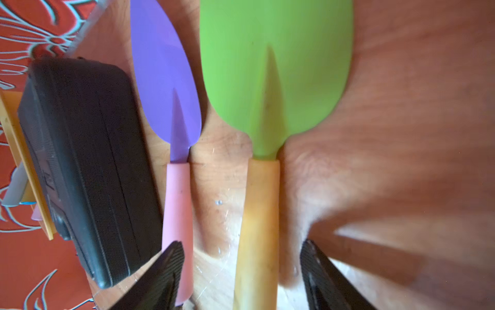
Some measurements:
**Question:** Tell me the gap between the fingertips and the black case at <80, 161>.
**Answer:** Something like 0.146 m.

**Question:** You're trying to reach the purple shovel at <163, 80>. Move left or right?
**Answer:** The purple shovel at <163, 80>? left.

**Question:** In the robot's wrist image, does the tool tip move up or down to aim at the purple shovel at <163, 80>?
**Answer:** The gripper should go up.

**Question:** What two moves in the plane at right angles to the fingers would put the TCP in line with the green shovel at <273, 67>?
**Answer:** Correction is 0.015 m to the right and 0.084 m up.

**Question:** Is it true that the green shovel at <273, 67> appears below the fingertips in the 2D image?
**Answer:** No.

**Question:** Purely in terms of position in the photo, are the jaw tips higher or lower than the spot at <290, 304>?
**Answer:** In the photo, the jaw tips appear higher than the spot at <290, 304>.

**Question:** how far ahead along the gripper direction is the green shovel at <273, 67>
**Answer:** 0.032 m.

